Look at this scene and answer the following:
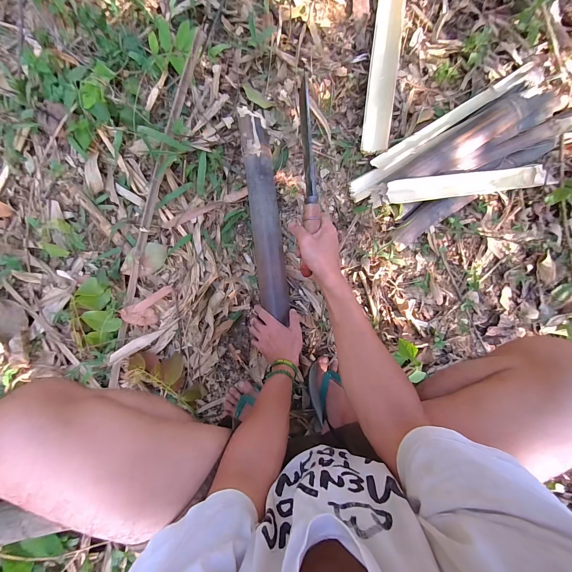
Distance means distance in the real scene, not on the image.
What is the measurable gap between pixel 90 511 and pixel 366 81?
1016mm

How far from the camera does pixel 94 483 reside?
0.308 m

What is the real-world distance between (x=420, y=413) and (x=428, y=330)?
0.447 metres

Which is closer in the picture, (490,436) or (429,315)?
(490,436)

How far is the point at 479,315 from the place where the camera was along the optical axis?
0.762 meters

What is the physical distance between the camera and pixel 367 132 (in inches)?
28.90

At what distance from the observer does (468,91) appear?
78.4 centimetres

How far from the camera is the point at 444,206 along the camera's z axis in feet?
2.447

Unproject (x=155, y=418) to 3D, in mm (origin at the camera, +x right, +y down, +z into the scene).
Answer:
(-179, 182, 382)

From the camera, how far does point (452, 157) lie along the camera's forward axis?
0.708 m

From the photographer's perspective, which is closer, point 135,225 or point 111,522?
point 111,522

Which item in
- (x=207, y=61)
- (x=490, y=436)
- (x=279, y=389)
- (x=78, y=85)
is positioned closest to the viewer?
(x=490, y=436)

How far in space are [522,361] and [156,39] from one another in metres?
0.964

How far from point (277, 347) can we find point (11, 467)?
1.347ft

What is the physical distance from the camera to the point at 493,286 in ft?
2.539

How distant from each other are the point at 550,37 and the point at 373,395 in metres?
1.150

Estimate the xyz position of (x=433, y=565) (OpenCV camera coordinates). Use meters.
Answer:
(0.105, 0.199, 0.197)

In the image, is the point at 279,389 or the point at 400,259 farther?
the point at 400,259

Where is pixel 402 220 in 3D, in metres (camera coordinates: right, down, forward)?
(0.314, -0.176, 0.750)

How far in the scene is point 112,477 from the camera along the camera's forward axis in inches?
12.54

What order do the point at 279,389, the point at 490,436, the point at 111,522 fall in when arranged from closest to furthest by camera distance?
the point at 111,522 < the point at 490,436 < the point at 279,389

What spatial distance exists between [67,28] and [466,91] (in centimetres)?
105.5

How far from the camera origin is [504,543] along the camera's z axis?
184mm
